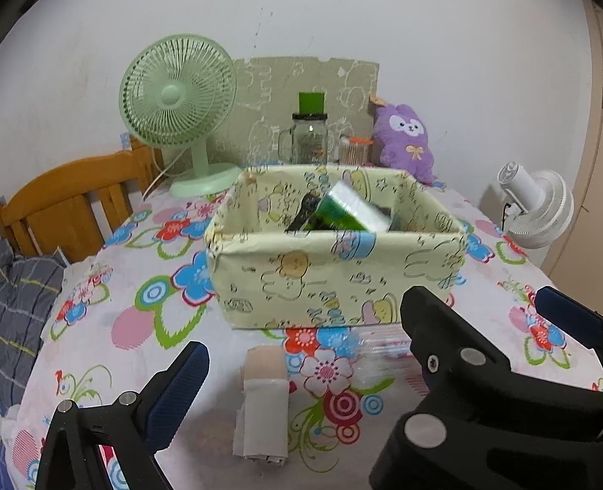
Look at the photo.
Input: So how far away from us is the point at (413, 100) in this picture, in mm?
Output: 574 millimetres
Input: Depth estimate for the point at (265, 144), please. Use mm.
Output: 623 millimetres
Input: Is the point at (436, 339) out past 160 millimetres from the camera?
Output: no
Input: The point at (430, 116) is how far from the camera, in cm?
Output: 59.7 centimetres
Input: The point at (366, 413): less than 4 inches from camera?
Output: no
